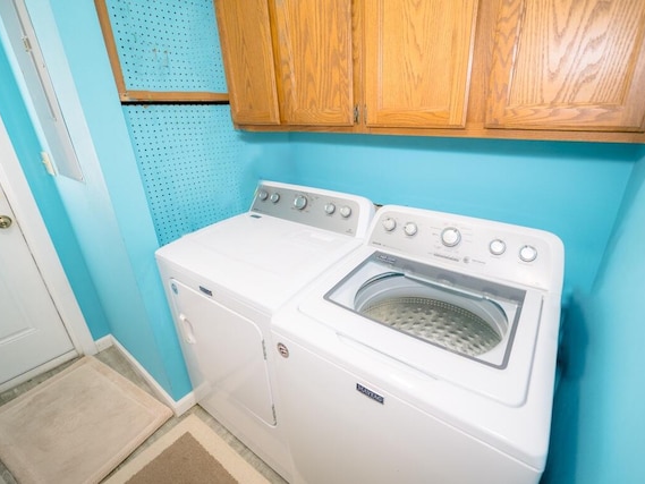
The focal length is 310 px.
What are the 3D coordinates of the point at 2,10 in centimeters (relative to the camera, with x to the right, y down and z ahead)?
(-145, -105, 147)

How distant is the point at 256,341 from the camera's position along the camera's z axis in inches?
44.8

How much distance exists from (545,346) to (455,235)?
500 millimetres

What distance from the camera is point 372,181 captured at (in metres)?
1.69

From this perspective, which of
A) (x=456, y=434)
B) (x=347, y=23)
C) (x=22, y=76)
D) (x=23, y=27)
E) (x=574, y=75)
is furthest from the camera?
(x=22, y=76)

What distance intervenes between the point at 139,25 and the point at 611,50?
5.30 ft

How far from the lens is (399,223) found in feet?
4.41

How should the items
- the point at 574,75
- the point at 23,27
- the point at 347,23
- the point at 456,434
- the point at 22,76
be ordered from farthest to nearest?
the point at 22,76 > the point at 23,27 > the point at 347,23 > the point at 574,75 > the point at 456,434

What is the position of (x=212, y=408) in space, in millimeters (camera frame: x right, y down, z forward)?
(-608, 929, 1744)

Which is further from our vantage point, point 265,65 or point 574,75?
point 265,65

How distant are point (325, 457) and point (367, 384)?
0.48 meters

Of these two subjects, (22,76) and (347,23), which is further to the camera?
(22,76)

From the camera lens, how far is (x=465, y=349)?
1015mm

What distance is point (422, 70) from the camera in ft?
3.35

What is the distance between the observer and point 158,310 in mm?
1608

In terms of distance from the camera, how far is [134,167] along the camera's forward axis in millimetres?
1383

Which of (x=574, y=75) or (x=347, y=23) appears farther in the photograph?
(x=347, y=23)

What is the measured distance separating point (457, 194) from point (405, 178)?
0.90 ft

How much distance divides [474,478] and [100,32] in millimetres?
1843

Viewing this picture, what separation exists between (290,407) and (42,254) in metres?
1.92

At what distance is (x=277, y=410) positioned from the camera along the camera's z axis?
1.23 metres

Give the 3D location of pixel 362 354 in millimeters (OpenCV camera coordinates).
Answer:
(110, 307, 836)

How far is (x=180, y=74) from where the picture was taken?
144cm
